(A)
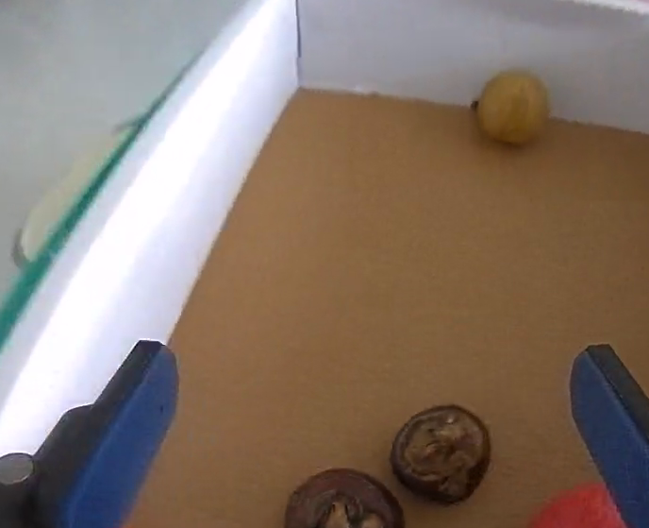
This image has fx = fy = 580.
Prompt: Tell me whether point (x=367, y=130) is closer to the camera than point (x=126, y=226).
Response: no

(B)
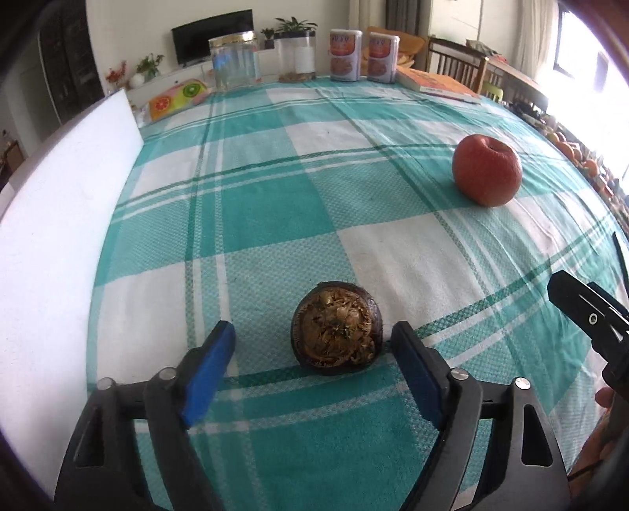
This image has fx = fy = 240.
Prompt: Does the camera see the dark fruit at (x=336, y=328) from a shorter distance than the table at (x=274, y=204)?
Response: yes

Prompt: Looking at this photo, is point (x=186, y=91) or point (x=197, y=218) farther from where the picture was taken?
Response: point (x=186, y=91)

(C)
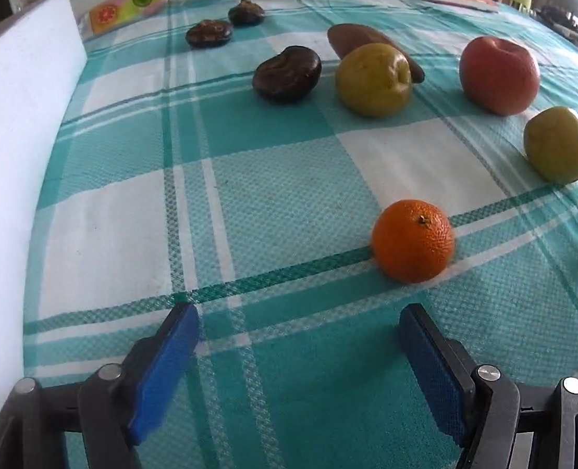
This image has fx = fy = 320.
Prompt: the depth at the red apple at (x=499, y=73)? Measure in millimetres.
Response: 169mm

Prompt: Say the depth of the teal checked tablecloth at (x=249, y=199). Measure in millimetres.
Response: 155mm

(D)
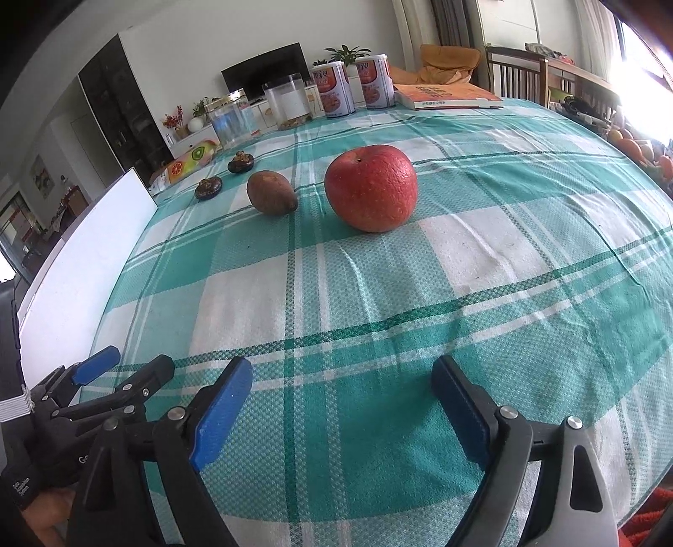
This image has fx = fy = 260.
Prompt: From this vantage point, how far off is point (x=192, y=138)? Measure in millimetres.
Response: 2163mm

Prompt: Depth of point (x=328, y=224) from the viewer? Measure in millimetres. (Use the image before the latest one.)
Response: 146mm

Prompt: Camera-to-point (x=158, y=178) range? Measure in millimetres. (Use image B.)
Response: 206mm

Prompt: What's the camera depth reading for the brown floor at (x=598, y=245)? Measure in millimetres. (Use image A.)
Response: 311mm

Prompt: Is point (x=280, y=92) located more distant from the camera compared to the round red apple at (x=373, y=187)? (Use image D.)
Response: yes

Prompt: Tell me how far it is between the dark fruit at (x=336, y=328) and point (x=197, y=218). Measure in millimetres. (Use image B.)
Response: 134mm

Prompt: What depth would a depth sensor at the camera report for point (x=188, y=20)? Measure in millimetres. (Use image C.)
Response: 331mm

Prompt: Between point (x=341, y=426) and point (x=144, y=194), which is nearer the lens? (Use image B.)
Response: point (x=341, y=426)

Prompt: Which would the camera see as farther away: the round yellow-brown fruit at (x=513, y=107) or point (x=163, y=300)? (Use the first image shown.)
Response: the round yellow-brown fruit at (x=513, y=107)

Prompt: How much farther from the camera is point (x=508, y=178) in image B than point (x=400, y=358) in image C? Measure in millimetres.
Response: 27mm

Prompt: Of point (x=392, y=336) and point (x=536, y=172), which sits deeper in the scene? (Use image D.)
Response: point (x=536, y=172)

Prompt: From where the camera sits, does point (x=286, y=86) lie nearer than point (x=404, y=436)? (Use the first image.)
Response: no

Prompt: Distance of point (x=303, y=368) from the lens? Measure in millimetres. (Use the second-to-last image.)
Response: 110mm

